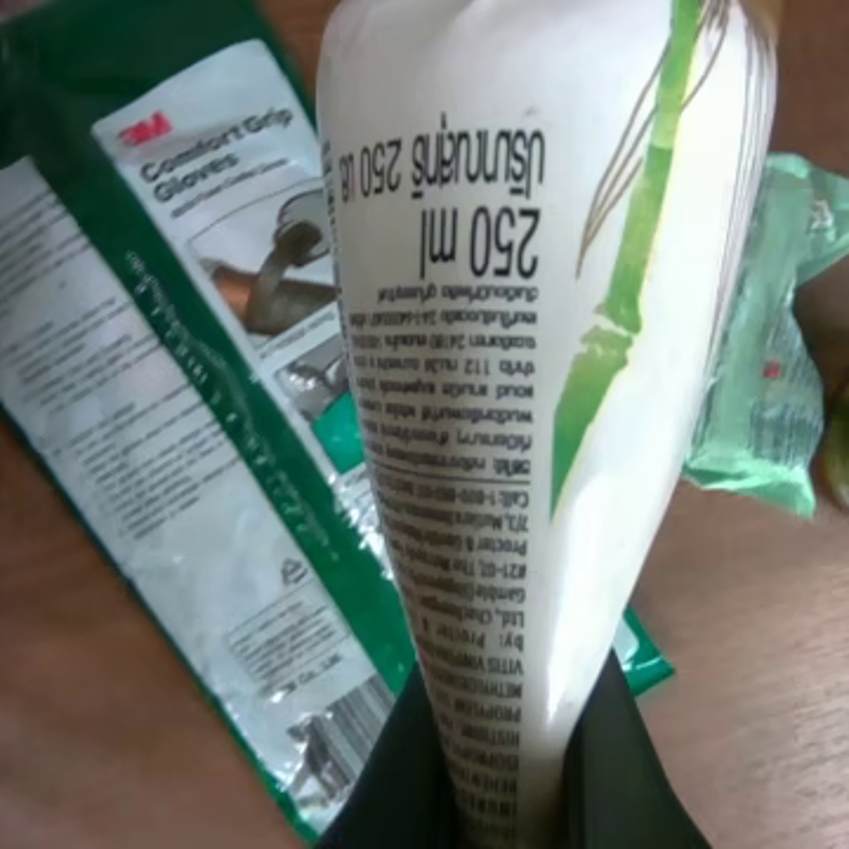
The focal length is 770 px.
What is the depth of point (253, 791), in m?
0.265
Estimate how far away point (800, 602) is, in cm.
29.2
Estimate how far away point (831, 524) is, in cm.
29.2
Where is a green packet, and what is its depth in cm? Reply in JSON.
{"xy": [819, 213], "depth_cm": 24.7}
